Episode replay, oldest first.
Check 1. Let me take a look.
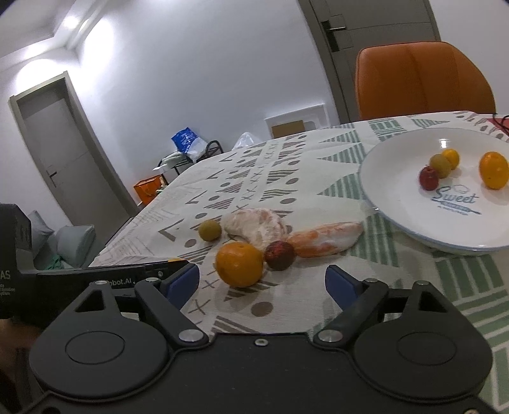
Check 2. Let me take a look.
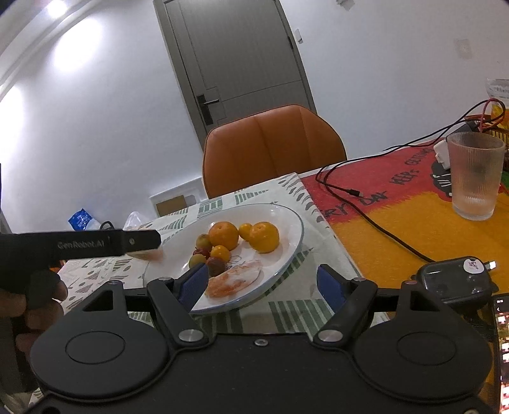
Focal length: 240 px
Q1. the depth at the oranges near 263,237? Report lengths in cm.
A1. ~28.1 cm

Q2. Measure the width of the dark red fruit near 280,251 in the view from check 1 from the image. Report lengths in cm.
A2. ~2.7 cm

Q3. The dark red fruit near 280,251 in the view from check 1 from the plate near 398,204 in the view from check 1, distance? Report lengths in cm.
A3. ~12.0 cm

